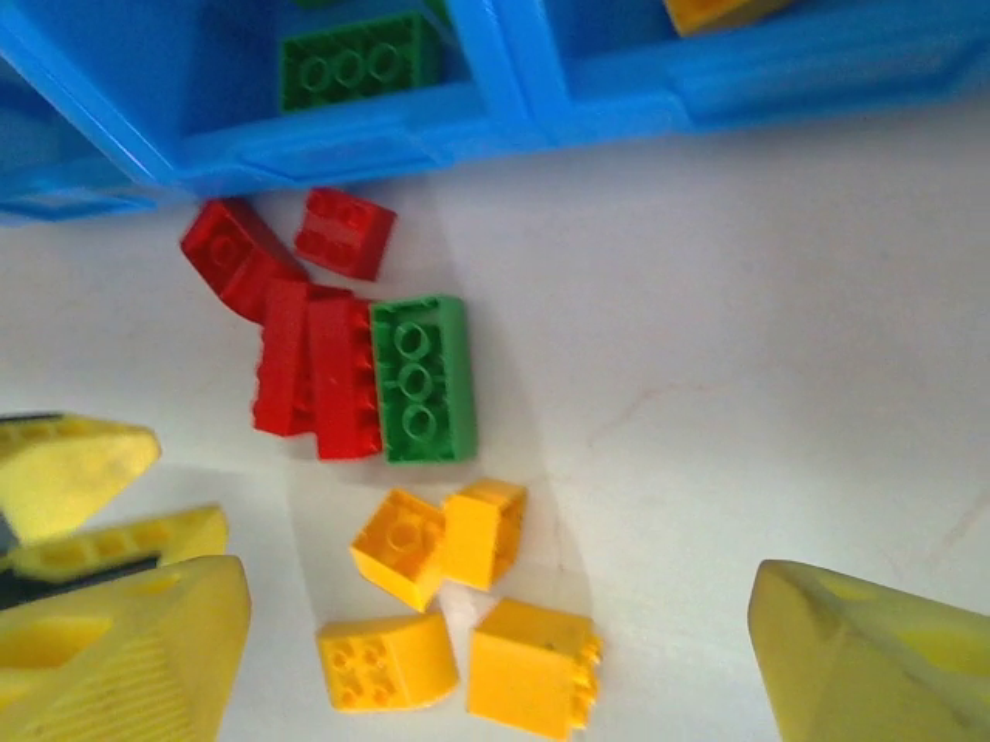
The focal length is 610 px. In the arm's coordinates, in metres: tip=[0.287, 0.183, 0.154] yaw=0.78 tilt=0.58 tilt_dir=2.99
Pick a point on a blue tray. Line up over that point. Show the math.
Blue tray: at (356, 147)
Going straight down, the gripper lands at: (636, 457)
Gap right in the picture: about -0.088 m
Gap up in the picture: about 0.109 m
Picture right, in the arm's axes = (cos(yaw), sin(yaw)) = (cos(0.78), sin(0.78)) = (0.711, 0.703)
Picture up, in the arm's axes = (-sin(yaw), cos(yaw)) = (-0.703, 0.711)
Move = gap right * picture right + gap up * picture up = -0.088 * (0.711, 0.703) + 0.109 * (-0.703, 0.711) = (-0.139, 0.016) m
Target = tip + move = (0.287, 0.183) + (-0.139, 0.016) = (0.148, 0.199) m
Length of the move = sqrt((-0.139)^2 + 0.016^2) = 0.140 m
Already lined up (within 0.02 m)? 0.140 >= 0.02, so no
